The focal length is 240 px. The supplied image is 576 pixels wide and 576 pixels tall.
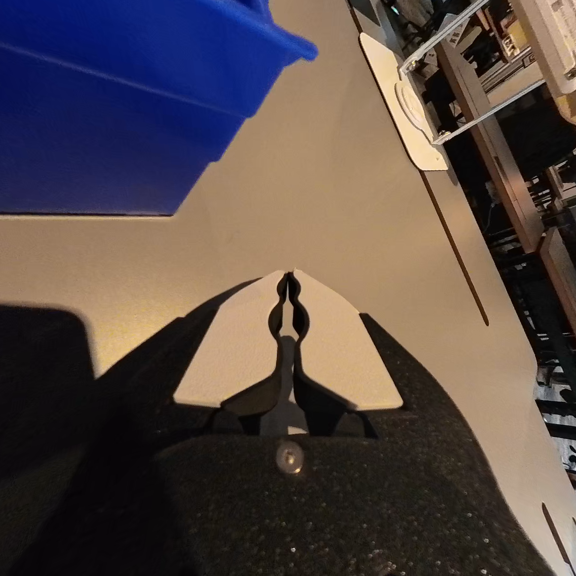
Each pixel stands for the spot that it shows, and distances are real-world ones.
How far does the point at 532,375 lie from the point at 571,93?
0.43 metres

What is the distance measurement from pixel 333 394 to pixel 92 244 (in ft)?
0.40

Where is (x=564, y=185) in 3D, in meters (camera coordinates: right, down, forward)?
(4.810, -1.781, 4.200)

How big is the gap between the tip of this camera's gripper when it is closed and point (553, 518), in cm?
63.1

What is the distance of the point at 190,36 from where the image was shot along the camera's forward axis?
5.4 cm

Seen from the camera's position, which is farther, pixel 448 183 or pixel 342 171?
pixel 448 183

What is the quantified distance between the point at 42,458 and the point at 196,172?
0.12m

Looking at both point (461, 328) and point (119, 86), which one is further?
point (461, 328)

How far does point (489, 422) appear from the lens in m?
0.29

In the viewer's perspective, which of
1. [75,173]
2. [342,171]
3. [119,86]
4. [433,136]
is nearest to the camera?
[119,86]

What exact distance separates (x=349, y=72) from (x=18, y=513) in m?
0.46

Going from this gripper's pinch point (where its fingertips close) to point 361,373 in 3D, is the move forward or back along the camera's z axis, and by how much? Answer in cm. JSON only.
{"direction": "back", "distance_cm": 7.3}

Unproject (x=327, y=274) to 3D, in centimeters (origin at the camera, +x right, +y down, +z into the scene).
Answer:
(3.2, -1.1, 19.5)

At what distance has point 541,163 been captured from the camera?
2267mm

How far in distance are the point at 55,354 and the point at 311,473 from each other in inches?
4.21

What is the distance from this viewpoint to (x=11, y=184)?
8.1cm

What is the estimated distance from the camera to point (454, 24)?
37.2 cm

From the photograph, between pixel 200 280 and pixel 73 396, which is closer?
pixel 73 396

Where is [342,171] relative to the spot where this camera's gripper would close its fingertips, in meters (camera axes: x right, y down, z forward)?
(0.055, -0.108, 0.102)

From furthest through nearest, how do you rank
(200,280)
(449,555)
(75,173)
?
(200,280) → (75,173) → (449,555)

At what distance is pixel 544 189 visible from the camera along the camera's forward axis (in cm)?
276.9

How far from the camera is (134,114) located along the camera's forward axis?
6.9 cm

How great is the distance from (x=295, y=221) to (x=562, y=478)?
2.392ft

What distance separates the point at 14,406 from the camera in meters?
0.09

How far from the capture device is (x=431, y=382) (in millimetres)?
69

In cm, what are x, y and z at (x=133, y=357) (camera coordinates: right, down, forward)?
(-6.9, 3.1, 10.8)

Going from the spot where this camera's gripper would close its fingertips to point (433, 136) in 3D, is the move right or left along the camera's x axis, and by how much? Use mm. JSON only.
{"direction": "right", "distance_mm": 256}
